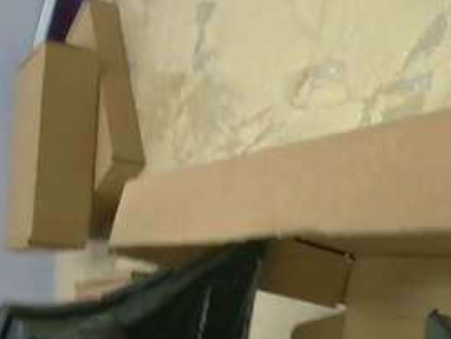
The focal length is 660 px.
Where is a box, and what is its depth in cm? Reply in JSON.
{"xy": [54, 121], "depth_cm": 56.9}
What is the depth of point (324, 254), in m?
0.34
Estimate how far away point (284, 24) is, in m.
0.42
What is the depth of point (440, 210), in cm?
14.2
